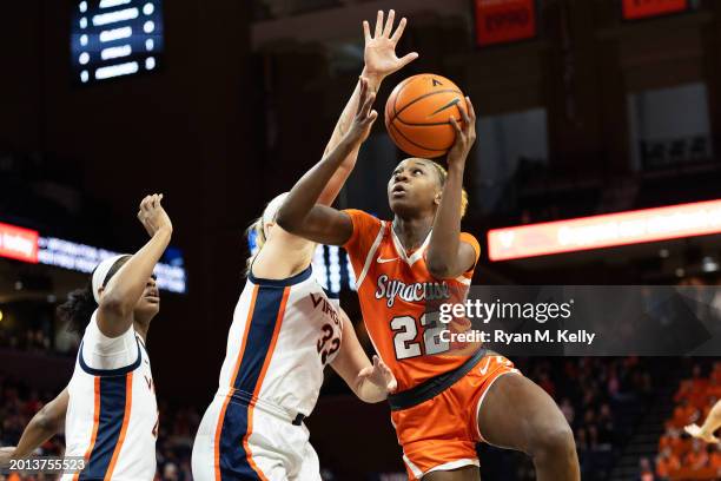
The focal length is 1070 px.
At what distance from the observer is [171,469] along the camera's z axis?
43.0ft

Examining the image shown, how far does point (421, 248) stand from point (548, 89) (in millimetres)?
17788

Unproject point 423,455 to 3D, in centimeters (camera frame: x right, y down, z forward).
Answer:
(27, 91, 452)

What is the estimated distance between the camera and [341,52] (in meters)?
22.0

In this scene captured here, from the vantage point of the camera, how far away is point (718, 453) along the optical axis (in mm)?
14602

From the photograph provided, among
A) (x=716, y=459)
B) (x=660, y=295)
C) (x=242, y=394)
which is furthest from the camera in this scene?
(x=716, y=459)

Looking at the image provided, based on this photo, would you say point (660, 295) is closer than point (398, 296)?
No

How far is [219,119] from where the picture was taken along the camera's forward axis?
21281 mm

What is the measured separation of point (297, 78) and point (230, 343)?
18157 millimetres

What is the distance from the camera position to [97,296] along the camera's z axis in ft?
14.7

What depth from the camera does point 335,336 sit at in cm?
439

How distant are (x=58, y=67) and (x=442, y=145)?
60.8 feet

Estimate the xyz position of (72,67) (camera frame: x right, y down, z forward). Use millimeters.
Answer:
(-3188, -1910, 11836)

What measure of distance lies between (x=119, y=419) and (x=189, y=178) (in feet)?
56.8

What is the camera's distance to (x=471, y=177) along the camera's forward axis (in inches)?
845

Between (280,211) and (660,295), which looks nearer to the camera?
(280,211)

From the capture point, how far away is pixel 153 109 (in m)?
21.6

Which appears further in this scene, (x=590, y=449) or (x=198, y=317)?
(x=198, y=317)

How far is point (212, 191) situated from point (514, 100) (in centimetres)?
640

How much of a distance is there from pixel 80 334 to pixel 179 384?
1712cm

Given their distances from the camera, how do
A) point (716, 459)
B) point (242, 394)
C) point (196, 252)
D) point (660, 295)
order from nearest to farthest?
point (242, 394) → point (660, 295) → point (716, 459) → point (196, 252)

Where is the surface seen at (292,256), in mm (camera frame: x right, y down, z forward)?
(-269, 63, 4254)

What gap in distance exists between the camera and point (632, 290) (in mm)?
6223
